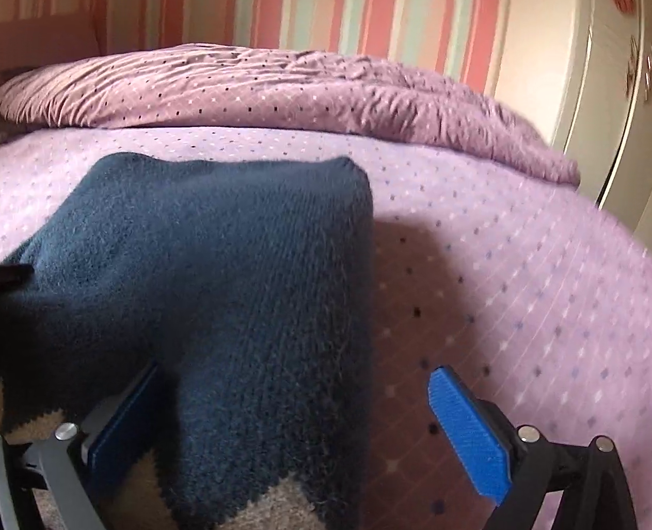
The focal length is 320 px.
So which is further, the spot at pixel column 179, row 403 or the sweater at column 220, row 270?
the sweater at column 220, row 270
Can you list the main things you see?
Knitted garment, bed sheet, bunched cover, striped wall, pale cabinet doors, gripper fingers.
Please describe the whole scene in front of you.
A dark blue knitted item with some beige areas lies on a bed with a pinkish-purple, dotted sheet, and a matching cover is bunched up behind it. My gripper's black fingers with blue pads reach in from the bottom of the view. A wall with colorful stripes and pale cabinet doors are in the background.
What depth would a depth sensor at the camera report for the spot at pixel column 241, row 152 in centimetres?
46.9 cm
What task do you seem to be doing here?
I seem to be handling or folding a knitted garment on a bed.
